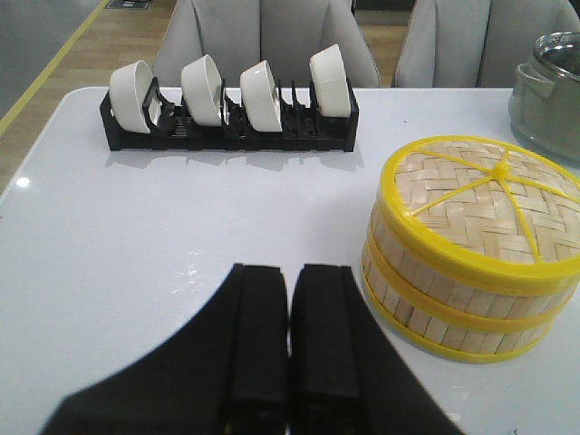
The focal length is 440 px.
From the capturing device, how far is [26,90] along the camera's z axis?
2.476m

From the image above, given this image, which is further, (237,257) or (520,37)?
(520,37)

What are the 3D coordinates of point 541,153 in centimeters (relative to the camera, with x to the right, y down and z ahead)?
(42.8, -7.5, 76.5)

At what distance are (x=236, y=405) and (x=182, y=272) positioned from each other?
487 mm

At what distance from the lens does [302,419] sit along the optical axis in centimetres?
7.2

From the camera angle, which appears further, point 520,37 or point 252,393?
point 520,37

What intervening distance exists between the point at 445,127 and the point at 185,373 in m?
0.821

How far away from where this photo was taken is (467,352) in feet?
1.490

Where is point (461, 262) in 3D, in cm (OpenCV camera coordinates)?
(14.8, 5.6, 38.7)

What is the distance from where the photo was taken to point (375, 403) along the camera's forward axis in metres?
0.070

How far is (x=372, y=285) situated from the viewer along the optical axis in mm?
505

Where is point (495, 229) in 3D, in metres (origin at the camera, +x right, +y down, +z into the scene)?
(0.186, 0.029, 0.406)

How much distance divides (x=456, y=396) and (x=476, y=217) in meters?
0.177

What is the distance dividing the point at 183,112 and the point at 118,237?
11.14 inches

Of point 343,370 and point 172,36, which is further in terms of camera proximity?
point 172,36

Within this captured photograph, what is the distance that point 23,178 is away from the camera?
66.3 cm

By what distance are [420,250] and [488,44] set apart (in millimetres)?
846

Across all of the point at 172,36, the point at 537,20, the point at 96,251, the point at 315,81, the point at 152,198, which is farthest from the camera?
the point at 537,20

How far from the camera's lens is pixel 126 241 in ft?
1.887

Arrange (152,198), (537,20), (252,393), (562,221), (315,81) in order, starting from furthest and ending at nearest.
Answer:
(537,20), (315,81), (152,198), (562,221), (252,393)

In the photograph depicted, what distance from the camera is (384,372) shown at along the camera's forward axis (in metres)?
0.078

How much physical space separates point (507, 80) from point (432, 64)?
0.208 metres

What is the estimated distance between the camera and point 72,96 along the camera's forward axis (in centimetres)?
85.0
